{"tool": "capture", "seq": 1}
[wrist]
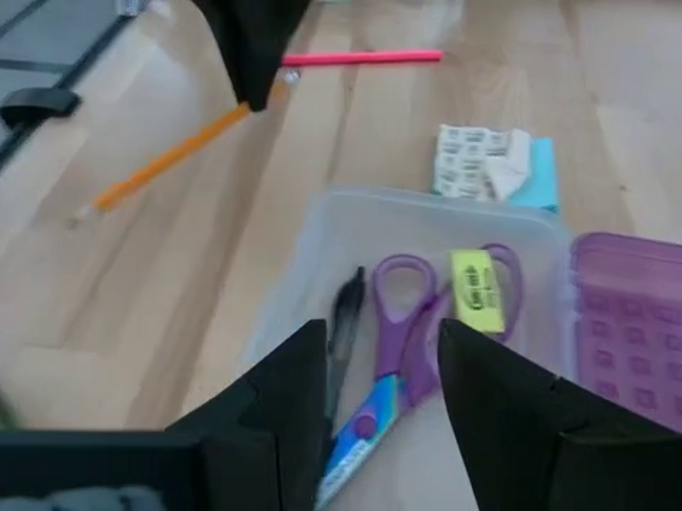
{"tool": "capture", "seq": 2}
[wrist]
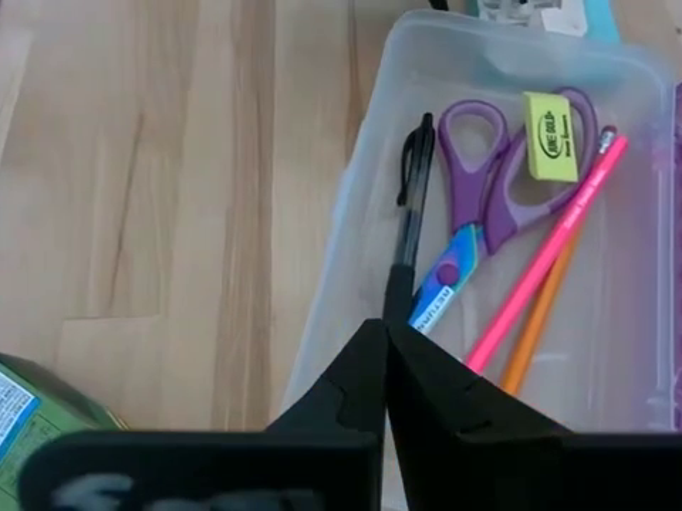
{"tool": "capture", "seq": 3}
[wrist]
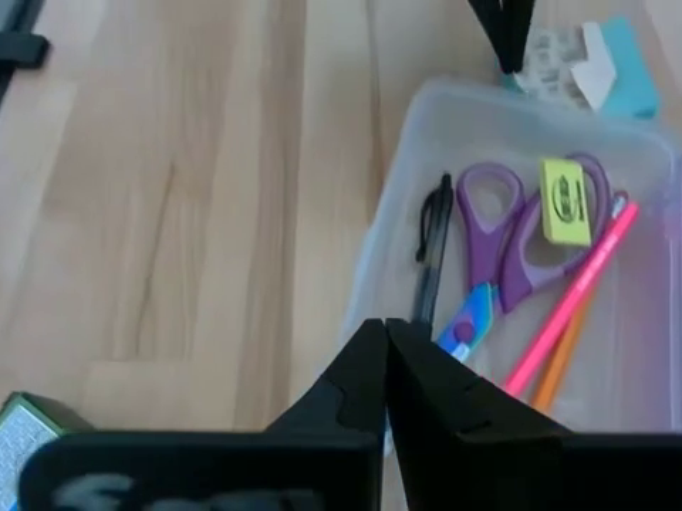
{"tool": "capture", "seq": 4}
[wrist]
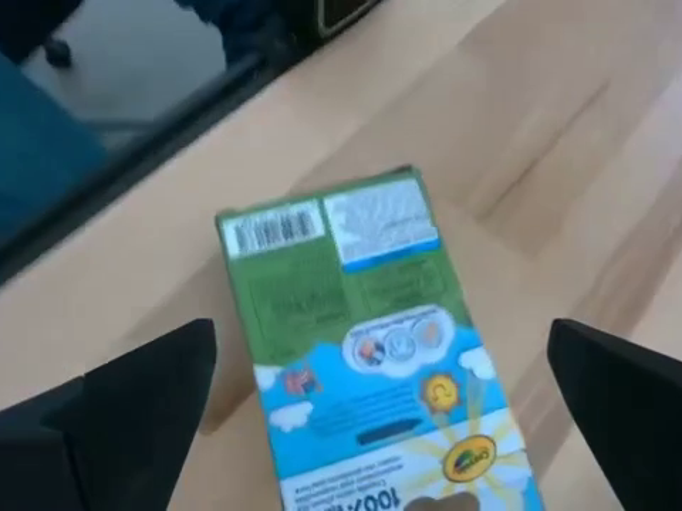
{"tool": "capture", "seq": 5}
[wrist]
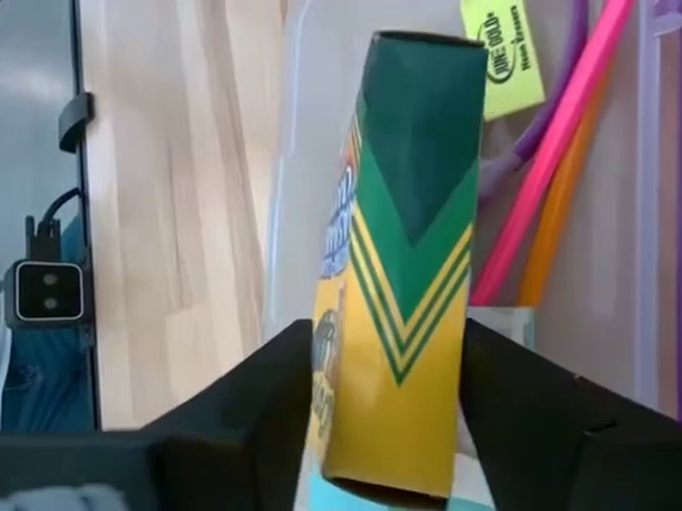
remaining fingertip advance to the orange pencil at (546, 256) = 0.046 metres
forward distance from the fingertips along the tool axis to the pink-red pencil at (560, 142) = 0.055 metres
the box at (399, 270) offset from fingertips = 0.001 metres to the right, 0.025 metres up, 0.019 metres back
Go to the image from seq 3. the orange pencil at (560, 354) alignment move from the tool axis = 0.088 metres to the right, 0.056 metres down
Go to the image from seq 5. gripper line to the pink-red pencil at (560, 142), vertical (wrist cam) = 0.039 metres up
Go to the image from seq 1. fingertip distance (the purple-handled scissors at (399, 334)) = 0.112 metres
